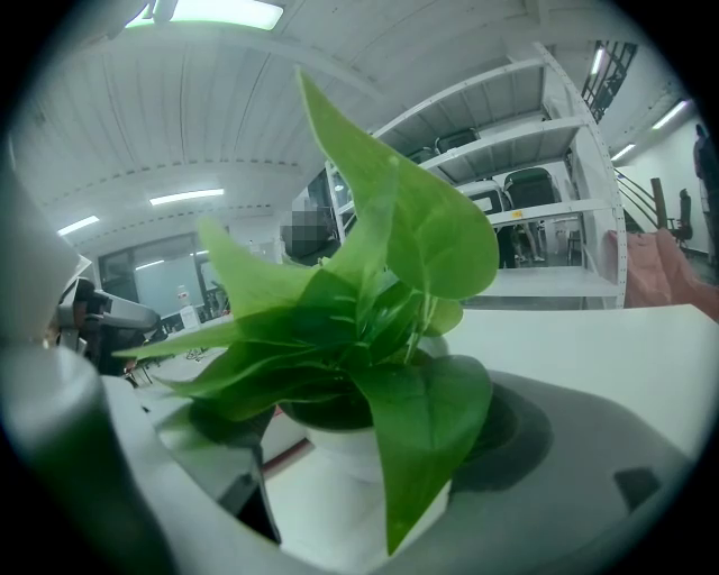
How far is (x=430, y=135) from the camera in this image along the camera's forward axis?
104.2cm

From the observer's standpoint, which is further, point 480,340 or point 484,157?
point 484,157

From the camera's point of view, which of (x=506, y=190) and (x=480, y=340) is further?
(x=506, y=190)

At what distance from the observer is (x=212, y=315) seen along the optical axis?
10.441 ft

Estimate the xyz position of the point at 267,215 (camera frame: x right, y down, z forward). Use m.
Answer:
(-2.333, -1.791, 3.831)

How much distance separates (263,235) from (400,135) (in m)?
3.846

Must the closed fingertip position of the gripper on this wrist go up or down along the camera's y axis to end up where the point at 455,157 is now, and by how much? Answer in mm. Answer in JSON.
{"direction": "up", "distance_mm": 764}

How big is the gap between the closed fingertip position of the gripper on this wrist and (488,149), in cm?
120.2

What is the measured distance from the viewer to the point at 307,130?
5.724 ft

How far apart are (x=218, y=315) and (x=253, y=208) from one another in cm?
270.6

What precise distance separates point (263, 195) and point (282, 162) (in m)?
1.158

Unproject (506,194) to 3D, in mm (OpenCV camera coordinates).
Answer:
(828, -510, 706)

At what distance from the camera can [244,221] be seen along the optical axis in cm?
349.8

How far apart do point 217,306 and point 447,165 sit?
470.3 cm

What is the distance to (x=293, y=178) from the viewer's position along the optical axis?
108.74 inches

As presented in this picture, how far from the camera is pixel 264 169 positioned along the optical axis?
2280 mm

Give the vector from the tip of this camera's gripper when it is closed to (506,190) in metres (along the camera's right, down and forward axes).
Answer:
(0.834, -0.588, 0.591)

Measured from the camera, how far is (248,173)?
2.231 metres

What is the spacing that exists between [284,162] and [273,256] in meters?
2.113

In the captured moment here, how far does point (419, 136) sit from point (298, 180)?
2623mm

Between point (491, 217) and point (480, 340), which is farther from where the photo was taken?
point (491, 217)

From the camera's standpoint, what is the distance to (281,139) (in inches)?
69.96

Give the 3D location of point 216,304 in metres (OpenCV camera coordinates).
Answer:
(-3.329, 0.463, 3.232)

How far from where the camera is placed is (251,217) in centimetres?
358.6
